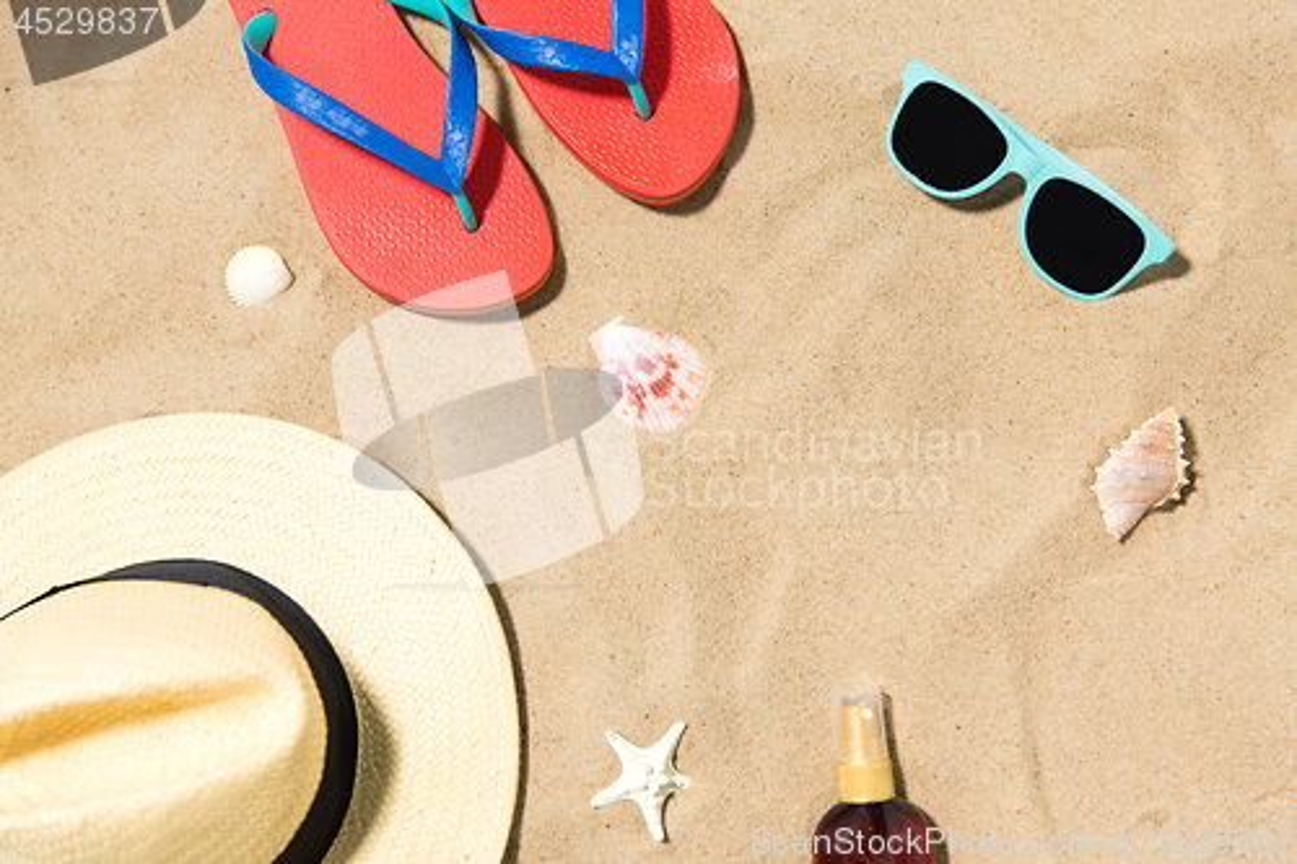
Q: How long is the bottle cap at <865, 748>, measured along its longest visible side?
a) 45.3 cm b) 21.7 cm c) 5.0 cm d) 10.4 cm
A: c) 5.0 cm
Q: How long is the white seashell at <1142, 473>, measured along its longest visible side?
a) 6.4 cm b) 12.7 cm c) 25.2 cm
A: a) 6.4 cm
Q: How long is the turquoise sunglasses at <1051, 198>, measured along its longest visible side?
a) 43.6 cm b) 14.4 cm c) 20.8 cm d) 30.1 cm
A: b) 14.4 cm
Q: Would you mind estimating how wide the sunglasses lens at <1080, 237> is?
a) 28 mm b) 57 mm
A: b) 57 mm
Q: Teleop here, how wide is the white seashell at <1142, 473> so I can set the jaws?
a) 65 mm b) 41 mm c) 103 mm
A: b) 41 mm
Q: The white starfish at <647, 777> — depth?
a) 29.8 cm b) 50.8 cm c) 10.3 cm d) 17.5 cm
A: b) 50.8 cm
